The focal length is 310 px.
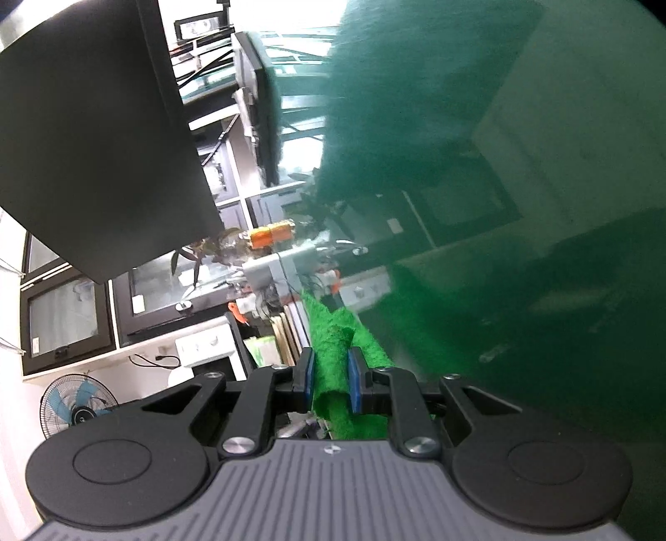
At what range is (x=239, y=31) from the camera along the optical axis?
1.167ft

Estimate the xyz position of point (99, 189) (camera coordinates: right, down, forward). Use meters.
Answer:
(-0.360, -0.146, 0.365)

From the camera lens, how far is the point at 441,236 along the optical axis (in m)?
0.111

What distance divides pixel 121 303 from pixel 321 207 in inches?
56.82

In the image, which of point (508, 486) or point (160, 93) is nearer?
point (508, 486)

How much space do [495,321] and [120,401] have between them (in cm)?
168.5

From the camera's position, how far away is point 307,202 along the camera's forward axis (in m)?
0.294

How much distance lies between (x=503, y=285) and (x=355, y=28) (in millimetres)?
126

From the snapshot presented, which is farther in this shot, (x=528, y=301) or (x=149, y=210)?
(x=149, y=210)

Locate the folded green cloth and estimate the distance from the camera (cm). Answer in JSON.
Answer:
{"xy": [334, 353], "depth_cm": 13.3}

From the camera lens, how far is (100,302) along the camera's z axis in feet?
4.151

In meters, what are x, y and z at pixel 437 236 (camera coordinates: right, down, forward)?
(0.041, -0.018, 0.114)

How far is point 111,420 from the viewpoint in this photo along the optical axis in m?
0.054

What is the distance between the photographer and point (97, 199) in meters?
0.380

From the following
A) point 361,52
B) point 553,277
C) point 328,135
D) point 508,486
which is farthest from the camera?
point 328,135

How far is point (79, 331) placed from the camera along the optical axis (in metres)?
1.244

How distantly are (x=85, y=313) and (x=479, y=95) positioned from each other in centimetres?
185.5

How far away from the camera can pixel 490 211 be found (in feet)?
0.270
